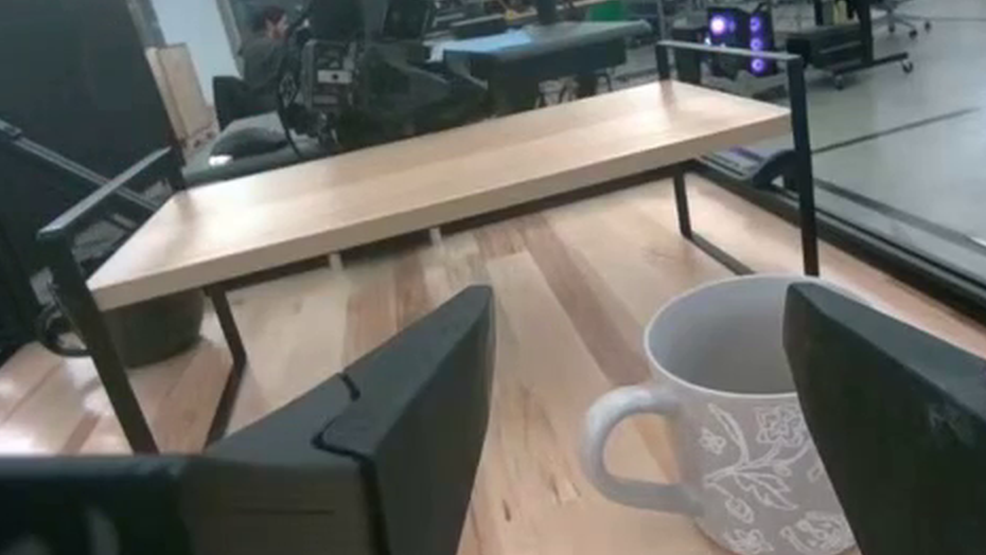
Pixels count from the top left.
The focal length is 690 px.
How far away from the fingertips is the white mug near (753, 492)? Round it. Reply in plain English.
The gap from the gripper tips to the white mug near (753, 492) is around 19 centimeters.
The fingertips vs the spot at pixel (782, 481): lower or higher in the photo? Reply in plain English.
In the photo, the fingertips appear higher than the spot at pixel (782, 481).
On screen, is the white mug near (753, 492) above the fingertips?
No.
